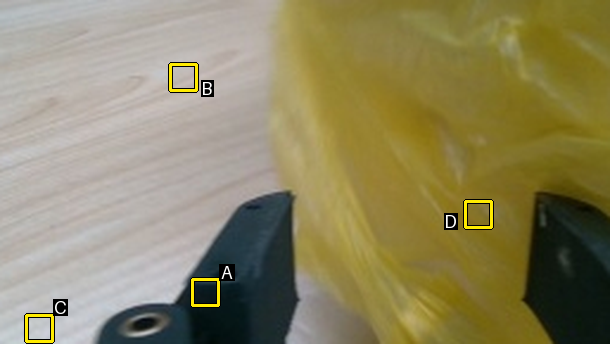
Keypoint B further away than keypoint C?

yes

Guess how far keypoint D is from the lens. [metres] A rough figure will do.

0.10

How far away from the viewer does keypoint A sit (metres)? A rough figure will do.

0.07

